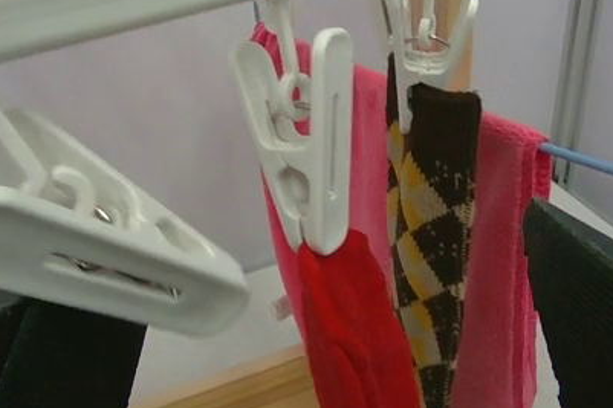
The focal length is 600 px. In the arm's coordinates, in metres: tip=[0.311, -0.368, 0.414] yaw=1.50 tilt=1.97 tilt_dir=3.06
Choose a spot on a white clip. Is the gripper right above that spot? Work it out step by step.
White clip: pixel (304, 167)
Spot straight below the gripper: (339, 212)
Error right in the image ≈ -0.008 m
Error up in the image ≈ -0.004 m
Image right, in the arm's axes = (cos(yaw), sin(yaw)) = (cos(1.50), sin(1.50)) = (0.071, 0.997)
Image up, in the arm's axes = (-sin(yaw), cos(yaw)) = (-0.997, 0.071)
Move = error right · image right + error up · image up = -0.008 · (0.071, 0.997) + (-0.004) · (-0.997, 0.071) = (0.003, -0.008) m
Target = tip + move = (0.311, -0.368) + (0.003, -0.008) = (0.314, -0.376) m
Length of the move = √(0.003² + (-0.008)²) = 0.009 m
Lined up (within 0.02 m)? 0.009 < 0.02, so yes
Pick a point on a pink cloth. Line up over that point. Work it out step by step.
Pink cloth: pixel (492, 399)
Spot straight below the gripper: (339, 212)
Error right in the image ≈ 0.075 m
Error up in the image ≈ 0.095 m, after correcting for the viewing angle (in raw pixels, the point is below the landing spot)
Image right, in the arm's axes = (cos(yaw), sin(yaw)) = (cos(1.50), sin(1.50)) = (0.071, 0.997)
Image up, in the arm's axes = (-sin(yaw), cos(yaw)) = (-0.997, 0.071)
Move = error right · image right + error up · image up = 0.075 · (0.071, 0.997) + 0.095 · (-0.997, 0.071) = (-0.089, 0.082) m
Target = tip + move = (0.311, -0.368) + (-0.089, 0.082) = (0.222, -0.286) m
Length of the move = √((-0.089)² + 0.082²) = 0.121 m
Lined up before moving (within 0.02 m)? 0.121 ≥ 0.02, so no
